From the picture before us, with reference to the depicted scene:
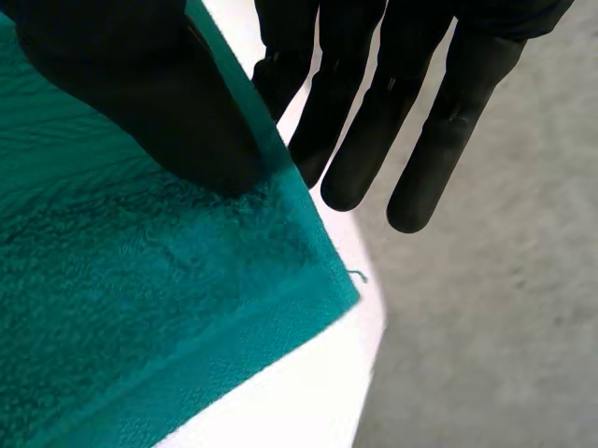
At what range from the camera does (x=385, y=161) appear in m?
0.58

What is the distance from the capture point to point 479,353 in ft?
1.96

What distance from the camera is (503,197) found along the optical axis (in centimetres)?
52.9

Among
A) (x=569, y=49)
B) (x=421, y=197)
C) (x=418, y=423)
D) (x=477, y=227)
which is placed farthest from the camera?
(x=418, y=423)

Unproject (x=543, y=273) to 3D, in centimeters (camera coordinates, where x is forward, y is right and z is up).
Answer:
(53.3, 36.2, -7.6)

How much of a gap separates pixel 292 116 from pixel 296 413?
358mm

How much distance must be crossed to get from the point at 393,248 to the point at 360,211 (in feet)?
0.27

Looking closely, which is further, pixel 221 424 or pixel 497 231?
pixel 497 231

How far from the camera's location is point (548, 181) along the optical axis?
50.3 cm

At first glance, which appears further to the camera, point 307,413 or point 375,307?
point 375,307

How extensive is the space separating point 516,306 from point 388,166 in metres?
0.29

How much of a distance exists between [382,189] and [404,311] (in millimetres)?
214

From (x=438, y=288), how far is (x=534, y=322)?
5.70 inches

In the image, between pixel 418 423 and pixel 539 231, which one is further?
pixel 418 423

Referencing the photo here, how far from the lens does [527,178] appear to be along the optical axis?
511 mm

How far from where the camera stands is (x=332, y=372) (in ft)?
1.23

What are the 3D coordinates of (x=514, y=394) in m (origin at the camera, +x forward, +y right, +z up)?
(0.592, 0.355, -0.282)

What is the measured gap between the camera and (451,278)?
1.918ft

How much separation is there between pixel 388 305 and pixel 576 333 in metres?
0.27

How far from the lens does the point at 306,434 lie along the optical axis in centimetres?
30.2

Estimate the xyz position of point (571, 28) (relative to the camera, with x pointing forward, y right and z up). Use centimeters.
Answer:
(45.4, 34.3, 24.0)

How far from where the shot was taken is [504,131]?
50.8cm

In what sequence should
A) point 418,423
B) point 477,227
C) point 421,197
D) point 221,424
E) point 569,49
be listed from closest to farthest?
point 421,197, point 221,424, point 569,49, point 477,227, point 418,423
